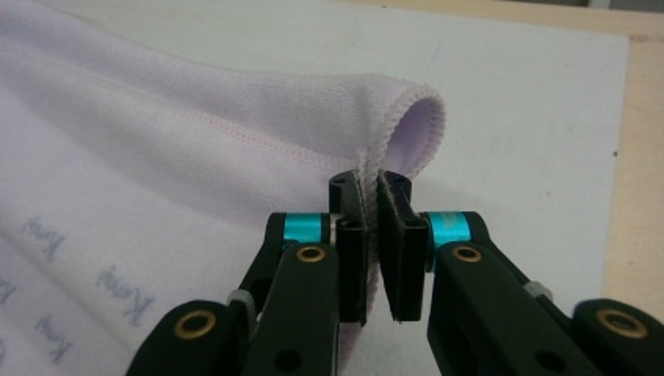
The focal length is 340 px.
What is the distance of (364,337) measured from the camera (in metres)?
0.150

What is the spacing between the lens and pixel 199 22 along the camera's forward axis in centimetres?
36.4

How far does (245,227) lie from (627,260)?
0.191 metres

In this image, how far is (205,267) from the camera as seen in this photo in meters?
0.156

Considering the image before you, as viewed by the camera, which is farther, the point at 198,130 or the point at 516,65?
the point at 516,65

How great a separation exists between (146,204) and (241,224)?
5.9cm

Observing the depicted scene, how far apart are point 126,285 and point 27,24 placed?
23.2cm

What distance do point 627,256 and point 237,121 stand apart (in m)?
0.209

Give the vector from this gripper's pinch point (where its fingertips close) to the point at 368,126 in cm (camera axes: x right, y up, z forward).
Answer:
(0.4, 2.7, 0.1)

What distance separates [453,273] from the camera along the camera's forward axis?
2.51 inches

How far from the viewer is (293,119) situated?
0.157 m

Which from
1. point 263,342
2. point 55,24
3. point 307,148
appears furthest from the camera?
point 55,24

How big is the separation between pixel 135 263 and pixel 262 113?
0.095m

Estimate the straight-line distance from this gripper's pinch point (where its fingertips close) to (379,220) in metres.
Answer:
0.018

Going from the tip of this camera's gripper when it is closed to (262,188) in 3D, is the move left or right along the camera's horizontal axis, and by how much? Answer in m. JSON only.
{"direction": "left", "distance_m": 0.041}

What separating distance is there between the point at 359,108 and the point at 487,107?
0.465ft

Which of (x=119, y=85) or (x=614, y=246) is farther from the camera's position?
(x=119, y=85)

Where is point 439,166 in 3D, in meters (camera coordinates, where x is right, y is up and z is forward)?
(0.063, 0.012, 0.201)

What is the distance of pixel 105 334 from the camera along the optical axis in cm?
14.4

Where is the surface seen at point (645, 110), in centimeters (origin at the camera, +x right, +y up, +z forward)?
(20.9, 5.1, 22.5)

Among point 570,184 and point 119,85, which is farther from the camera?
point 119,85

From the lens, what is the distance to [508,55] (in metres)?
0.253

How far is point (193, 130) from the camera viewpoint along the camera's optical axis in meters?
0.181

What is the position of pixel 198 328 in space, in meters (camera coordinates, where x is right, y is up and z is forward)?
(-0.022, -0.023, 0.056)

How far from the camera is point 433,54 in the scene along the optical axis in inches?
10.55

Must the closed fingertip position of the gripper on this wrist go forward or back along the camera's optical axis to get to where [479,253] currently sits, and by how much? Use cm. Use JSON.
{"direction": "back", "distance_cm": 4.3}

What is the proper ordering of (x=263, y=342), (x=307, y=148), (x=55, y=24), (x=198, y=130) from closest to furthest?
(x=263, y=342)
(x=307, y=148)
(x=198, y=130)
(x=55, y=24)
